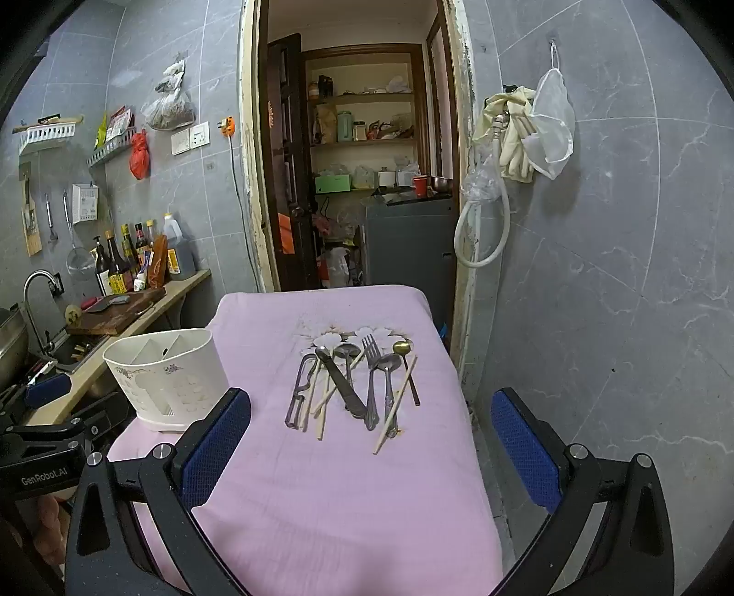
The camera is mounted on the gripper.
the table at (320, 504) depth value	22.9 centimetres
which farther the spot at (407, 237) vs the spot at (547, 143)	The spot at (407, 237)
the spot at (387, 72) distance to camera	161.3 centimetres
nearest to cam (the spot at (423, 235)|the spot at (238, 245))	The spot at (238, 245)
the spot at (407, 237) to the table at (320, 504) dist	118.8 centimetres
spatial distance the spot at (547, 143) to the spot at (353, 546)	70.8 centimetres
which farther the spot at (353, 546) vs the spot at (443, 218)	The spot at (443, 218)
